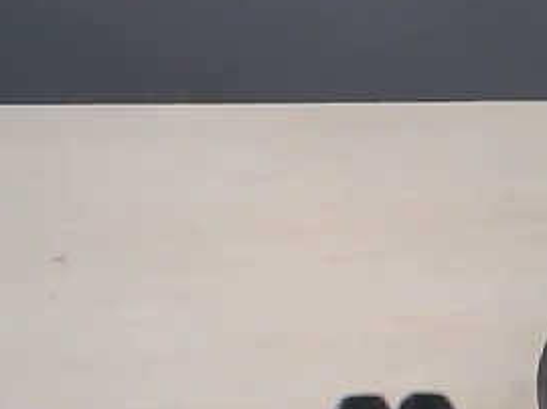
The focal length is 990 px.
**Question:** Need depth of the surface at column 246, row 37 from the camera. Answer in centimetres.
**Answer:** 99.4 centimetres from the camera.

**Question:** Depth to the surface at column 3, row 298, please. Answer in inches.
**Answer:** Looks like 18.9 inches.

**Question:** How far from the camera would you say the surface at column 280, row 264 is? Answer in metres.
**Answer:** I'd say 0.514 metres.

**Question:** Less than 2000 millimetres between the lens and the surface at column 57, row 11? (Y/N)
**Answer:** Y.

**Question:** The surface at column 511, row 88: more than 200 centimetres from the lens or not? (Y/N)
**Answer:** N.

